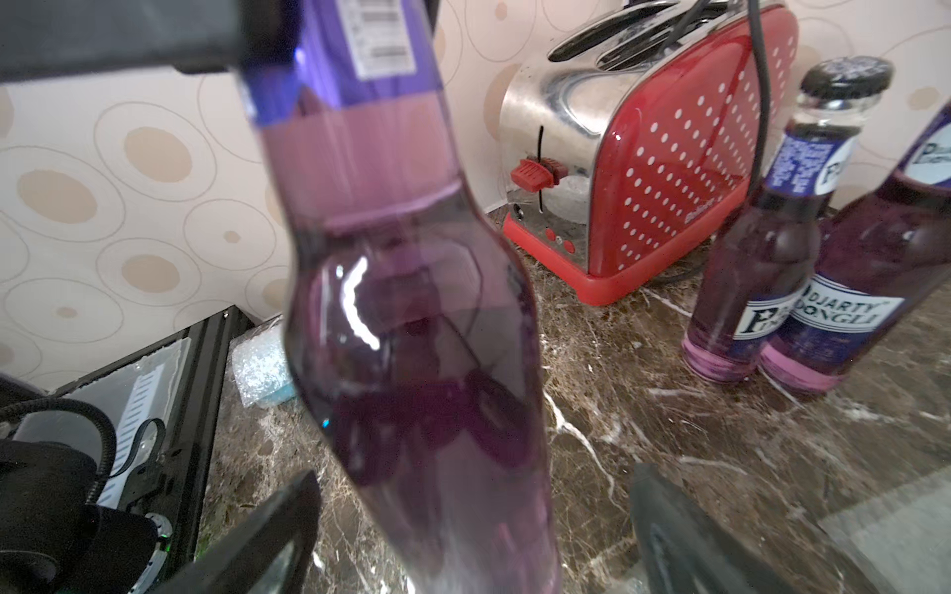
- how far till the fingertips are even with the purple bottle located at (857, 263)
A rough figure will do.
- ~4 in
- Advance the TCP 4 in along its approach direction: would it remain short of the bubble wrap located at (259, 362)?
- Yep
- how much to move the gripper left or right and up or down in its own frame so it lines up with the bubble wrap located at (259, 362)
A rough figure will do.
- Left by 9 in, down by 5 in
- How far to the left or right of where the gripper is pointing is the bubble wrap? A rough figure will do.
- Left by 9 in
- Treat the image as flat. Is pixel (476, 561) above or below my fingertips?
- Below
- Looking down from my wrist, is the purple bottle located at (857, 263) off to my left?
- Nope
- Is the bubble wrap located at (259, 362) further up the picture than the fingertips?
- Yep
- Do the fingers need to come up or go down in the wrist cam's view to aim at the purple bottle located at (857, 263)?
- Up
